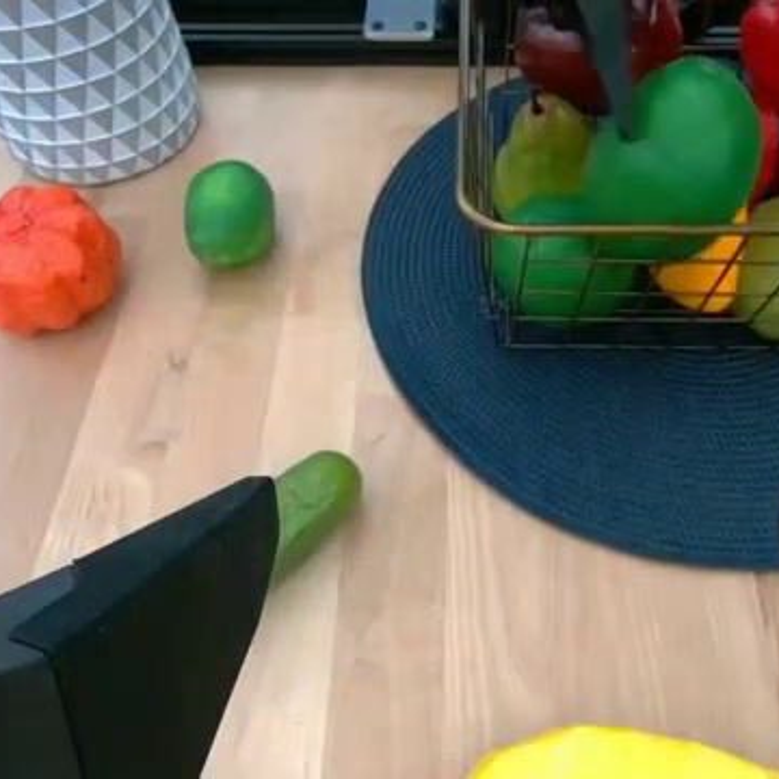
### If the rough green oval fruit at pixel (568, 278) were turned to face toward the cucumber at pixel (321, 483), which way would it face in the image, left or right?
Left.

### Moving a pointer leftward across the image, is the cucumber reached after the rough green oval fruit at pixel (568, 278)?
Yes.

